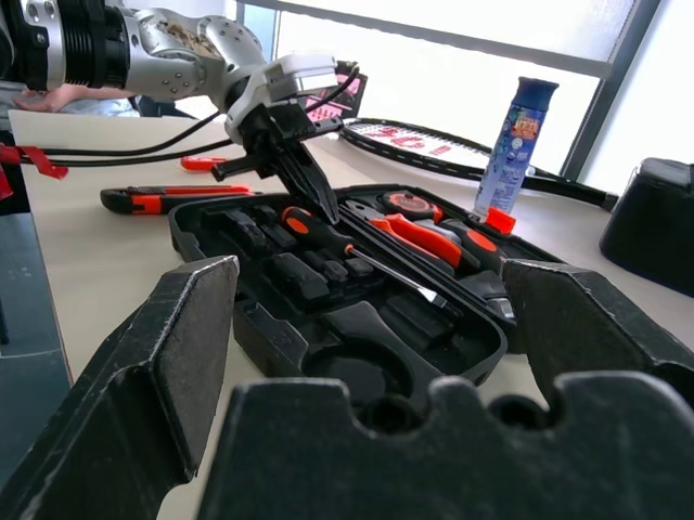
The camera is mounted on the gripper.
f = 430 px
### quick q: the spot at pixel 125,379 farther from cam than the spot at pixel 179,89? Answer yes or no.
No

### Can you tell me which is farther away, the spot at pixel 441,258 or the spot at pixel 365,479?
The spot at pixel 441,258

### What's the depth to the spot at pixel 209,222 (cm)? A rough figure will do. Say it as you would aloud.
Thirty-four centimetres

### How much is the distance from the spot at pixel 125,379 to the spot at pixel 179,89 (cm)? A rough figure will do. Say it as you would aloud.
Thirty-two centimetres

### Depth of the spot at pixel 100,193 from the viewer (cm)? A rough figure will do. Say it as you would aloud.
Thirty-six centimetres

### Compute the depth of the spot at pixel 531,284 in camera coordinates. Measure in cm. A rough figure will do. Say it as you would aloud.
Nine centimetres

### Calculate the distance from the spot at pixel 441,258 to the spot at pixel 531,284. Measure in cm. A rough figure will do. Say it as you would aloud.
Twenty-six centimetres

### What's the as-the-crow-flies distance from the spot at pixel 100,193 to the spot at pixel 209,222 (cm)? A rough figure will do. Say it as you would aloud.
Ten centimetres

